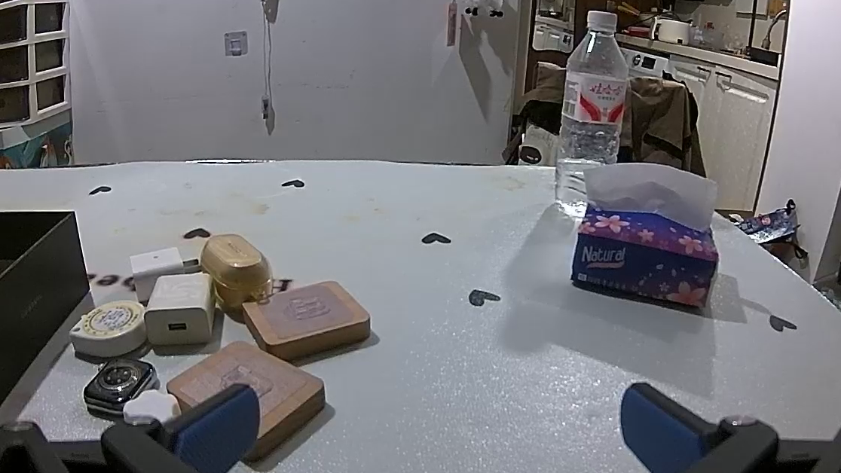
Q1. If the bottle at column 597, row 71 is struck on the side facing away from the round tape measure, which way does it get knocked from the camera's view, left or right?
1. right
2. left
A1. 2

Q2. If the image is turned a quarter turn clockwise, does the round tape measure end up lower or higher than the bottle at column 597, row 71?
1. lower
2. higher
A2. 2

Q3. To bring the camera into contact with one of the bottle at column 597, row 71 or the round tape measure, which needs less travel?
1. the bottle
2. the round tape measure
A3. 2

